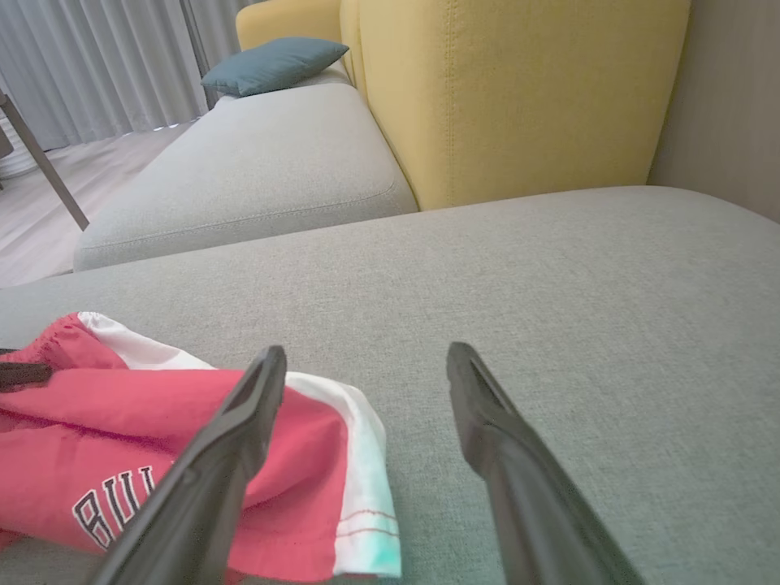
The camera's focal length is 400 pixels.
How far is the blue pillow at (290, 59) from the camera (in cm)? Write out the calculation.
True size ≈ 51.8 cm
Edges: (213, 88), (336, 43)
Apparent size = sqrt((336 - 213)^2 + (88 - 43)^2) = 131 px
Depth = focal length * true size / apparent size = 400 * 51.8 / 131 = 158.2 cm
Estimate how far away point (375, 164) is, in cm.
67.6
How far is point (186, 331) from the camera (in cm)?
29.8
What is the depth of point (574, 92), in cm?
46.2
